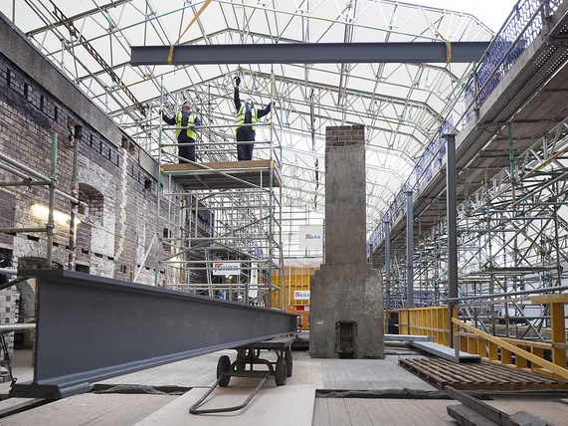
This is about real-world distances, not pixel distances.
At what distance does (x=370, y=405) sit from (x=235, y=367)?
8.65 feet

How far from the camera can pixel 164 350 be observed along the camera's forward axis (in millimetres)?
3482

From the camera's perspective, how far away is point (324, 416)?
224 inches

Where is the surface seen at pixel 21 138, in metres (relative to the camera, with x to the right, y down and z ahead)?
(-4.41, -1.25, 9.43)

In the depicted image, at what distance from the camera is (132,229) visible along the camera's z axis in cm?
1505

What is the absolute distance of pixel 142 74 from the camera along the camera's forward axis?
2102 centimetres

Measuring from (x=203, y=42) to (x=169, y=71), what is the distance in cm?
184

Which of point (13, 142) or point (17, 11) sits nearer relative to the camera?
point (13, 142)

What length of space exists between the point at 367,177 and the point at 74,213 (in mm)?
28093

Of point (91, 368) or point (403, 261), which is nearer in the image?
point (91, 368)

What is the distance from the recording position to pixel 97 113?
12.8 metres

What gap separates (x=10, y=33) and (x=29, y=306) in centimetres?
582

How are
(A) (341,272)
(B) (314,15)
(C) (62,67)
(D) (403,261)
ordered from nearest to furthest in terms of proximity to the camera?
(A) (341,272)
(C) (62,67)
(B) (314,15)
(D) (403,261)

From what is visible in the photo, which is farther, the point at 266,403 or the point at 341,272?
the point at 341,272

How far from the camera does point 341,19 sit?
1938cm

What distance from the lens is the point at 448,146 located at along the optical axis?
11934 mm

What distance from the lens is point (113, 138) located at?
13.7 meters

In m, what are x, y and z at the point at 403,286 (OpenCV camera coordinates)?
(6.21, 3.80, 29.33)

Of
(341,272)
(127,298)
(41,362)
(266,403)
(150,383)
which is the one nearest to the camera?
(41,362)

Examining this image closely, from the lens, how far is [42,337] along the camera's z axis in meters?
2.36

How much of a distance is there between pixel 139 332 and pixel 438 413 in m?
3.86

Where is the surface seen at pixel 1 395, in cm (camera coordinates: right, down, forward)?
(-258, 167, 513)

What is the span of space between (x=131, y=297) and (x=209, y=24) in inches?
761
